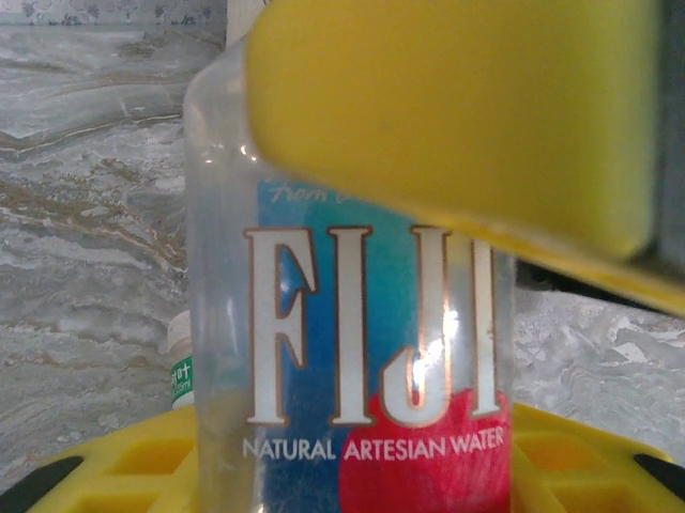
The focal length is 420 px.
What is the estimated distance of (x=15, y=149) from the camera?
0.958 ft

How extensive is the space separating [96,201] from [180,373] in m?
0.154

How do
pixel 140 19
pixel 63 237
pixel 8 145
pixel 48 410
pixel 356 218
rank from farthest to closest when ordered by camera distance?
1. pixel 140 19
2. pixel 8 145
3. pixel 63 237
4. pixel 48 410
5. pixel 356 218

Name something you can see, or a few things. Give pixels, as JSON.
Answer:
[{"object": "Fiji water bottle", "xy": [353, 406]}]

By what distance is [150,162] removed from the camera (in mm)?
323

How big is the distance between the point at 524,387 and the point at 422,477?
0.306 meters

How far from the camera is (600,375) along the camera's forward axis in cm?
35.2

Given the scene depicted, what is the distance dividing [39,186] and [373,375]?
1.051ft

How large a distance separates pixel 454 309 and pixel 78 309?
0.261 metres

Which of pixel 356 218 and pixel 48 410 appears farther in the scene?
pixel 48 410

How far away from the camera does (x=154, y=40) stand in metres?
0.407

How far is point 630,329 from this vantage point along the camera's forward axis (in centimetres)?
39.8

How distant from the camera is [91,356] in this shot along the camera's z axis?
23.5 centimetres

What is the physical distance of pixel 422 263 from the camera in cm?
5.3

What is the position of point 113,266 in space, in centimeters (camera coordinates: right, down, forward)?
(-15.1, 0.6, 26.9)

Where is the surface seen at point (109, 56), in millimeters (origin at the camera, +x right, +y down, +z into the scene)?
(-215, -182, 375)

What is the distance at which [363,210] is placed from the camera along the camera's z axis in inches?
2.06

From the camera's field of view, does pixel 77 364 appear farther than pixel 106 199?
No
